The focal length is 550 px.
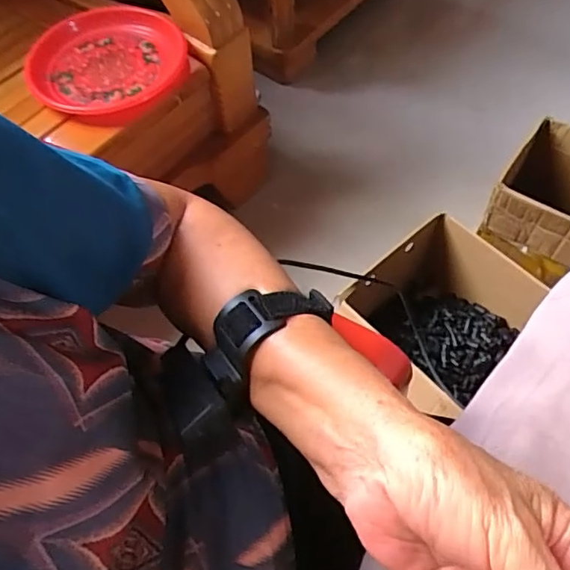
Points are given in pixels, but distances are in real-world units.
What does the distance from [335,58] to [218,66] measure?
53.1cm

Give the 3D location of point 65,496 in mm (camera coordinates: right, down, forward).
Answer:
(-91, 88, 229)

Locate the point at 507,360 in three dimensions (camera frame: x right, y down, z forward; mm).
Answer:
(170, 57, 414)

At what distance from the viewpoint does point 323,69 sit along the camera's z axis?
1.249m

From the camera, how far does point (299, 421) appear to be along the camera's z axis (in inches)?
10.53

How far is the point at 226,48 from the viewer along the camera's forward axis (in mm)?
819

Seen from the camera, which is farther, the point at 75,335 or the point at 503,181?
the point at 503,181

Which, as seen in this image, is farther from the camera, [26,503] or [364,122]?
[364,122]

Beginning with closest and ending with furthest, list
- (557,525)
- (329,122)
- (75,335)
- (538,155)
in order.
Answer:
(557,525) < (75,335) < (538,155) < (329,122)

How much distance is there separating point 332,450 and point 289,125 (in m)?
1.102

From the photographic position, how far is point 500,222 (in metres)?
0.886

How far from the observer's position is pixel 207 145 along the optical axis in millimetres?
982

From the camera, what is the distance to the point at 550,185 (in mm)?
971

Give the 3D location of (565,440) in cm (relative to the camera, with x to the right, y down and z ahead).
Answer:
(17.8, 9.9, 34.3)

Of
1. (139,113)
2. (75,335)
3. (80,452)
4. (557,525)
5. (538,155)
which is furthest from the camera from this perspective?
(538,155)

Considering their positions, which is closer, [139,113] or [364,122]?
[139,113]

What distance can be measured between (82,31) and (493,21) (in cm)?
103.6

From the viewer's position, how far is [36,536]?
0.223 meters

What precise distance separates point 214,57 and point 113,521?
0.731 meters

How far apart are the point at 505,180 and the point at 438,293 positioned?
0.225 m

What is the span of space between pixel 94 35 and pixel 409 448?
0.863 meters

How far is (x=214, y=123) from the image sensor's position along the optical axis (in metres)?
0.950

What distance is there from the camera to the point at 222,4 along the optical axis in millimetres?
809
